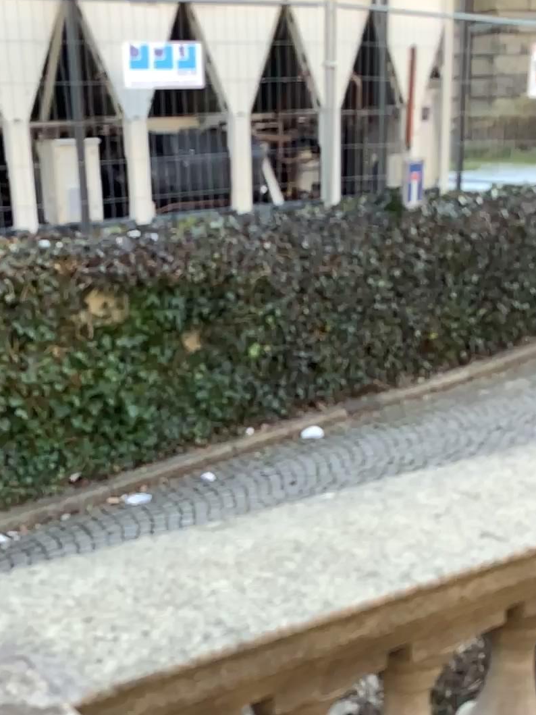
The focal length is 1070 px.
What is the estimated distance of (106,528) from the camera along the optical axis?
1.49m

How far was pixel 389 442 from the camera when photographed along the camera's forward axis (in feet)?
6.35

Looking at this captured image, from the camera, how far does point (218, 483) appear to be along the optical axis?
1722 mm

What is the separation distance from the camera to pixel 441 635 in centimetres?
155

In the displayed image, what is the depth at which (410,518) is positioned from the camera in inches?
61.3

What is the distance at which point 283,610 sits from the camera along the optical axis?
1252mm

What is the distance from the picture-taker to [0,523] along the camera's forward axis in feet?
4.94

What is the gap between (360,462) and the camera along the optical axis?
1826 millimetres

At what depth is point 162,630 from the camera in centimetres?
117
